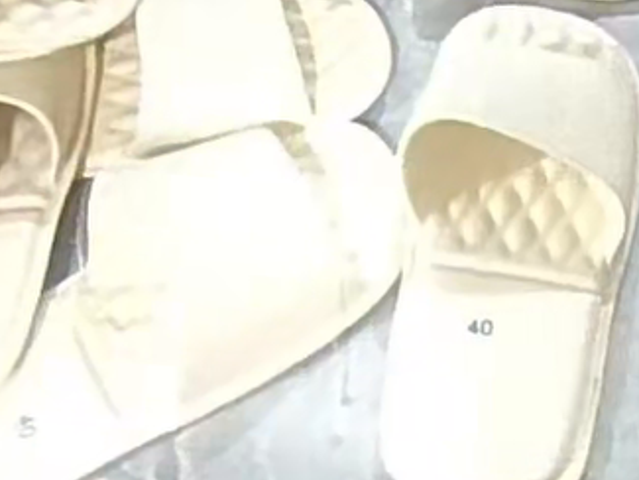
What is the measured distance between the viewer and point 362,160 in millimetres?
525

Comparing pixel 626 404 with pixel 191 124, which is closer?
pixel 626 404

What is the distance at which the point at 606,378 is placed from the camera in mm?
447

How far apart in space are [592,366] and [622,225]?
64 mm

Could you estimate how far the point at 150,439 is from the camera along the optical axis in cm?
47.8

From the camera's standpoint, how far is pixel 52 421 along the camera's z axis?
48.1cm

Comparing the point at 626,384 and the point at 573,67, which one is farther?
the point at 573,67

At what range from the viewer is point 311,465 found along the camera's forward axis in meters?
0.459

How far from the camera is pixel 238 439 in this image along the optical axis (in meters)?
0.471

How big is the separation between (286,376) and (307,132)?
114 millimetres

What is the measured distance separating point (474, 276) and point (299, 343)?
0.243ft

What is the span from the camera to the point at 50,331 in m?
0.496

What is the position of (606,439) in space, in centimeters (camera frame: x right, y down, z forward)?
(10.6, 7.5, 43.4)

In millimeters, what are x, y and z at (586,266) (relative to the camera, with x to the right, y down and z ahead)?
(107, 11, 466)

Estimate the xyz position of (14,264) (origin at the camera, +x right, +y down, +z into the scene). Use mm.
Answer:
(-120, 9, 504)

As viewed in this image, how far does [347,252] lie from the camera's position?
1.623ft

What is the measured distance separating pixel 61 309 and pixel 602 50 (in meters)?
0.257

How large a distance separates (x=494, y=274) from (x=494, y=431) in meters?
0.065

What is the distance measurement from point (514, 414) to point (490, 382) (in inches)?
0.59

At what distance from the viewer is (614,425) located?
436mm
